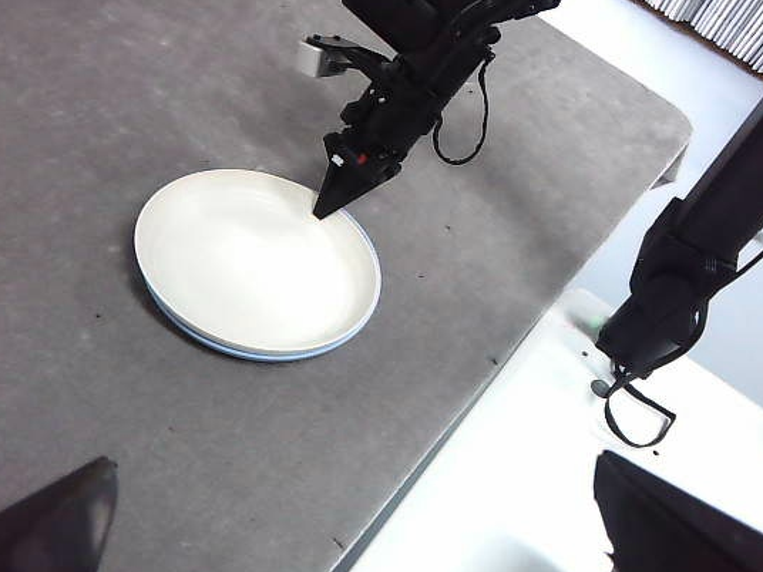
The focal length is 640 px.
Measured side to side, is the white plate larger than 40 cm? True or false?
false

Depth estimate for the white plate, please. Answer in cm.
~56.4 cm

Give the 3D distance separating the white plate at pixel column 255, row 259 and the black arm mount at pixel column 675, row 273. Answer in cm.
~35.0 cm

